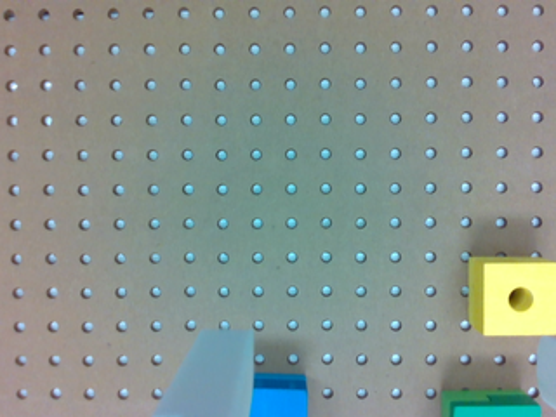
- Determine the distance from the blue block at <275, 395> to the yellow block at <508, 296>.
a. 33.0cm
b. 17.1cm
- b. 17.1cm
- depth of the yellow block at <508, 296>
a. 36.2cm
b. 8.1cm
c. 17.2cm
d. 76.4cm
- a. 36.2cm
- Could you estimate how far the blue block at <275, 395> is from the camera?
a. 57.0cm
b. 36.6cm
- b. 36.6cm
